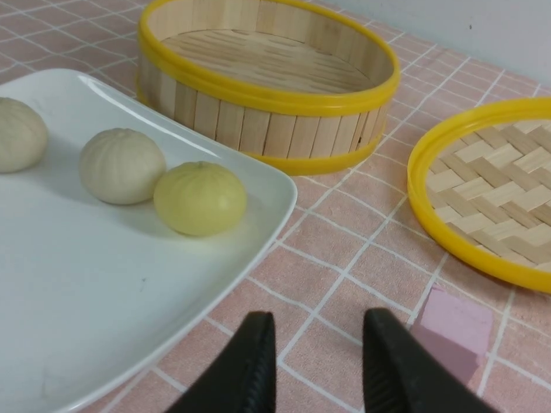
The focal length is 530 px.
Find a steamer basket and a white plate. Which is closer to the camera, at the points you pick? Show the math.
Steamer basket: at (268, 129), depth ≈ 38.7 cm
White plate: at (28, 272), depth ≈ 29.0 cm
Depths: 29.0 < 38.7
Closer: white plate
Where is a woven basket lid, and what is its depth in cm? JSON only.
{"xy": [548, 191], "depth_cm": 41.8}
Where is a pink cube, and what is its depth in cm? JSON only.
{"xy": [456, 329], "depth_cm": 26.7}
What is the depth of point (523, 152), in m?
0.451
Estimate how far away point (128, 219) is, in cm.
33.5
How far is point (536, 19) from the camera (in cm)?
67.5
